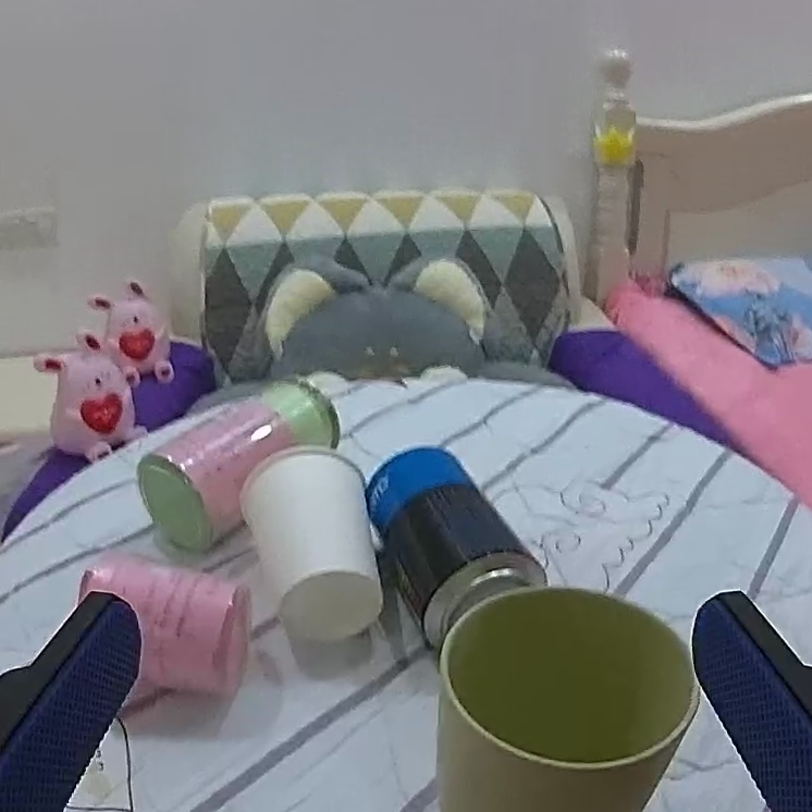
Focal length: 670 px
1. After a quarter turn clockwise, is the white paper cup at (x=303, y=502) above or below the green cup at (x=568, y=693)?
Above
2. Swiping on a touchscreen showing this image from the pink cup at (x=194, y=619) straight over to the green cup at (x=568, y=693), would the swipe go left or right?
Right
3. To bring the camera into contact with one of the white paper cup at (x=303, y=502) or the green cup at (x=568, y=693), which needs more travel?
The white paper cup
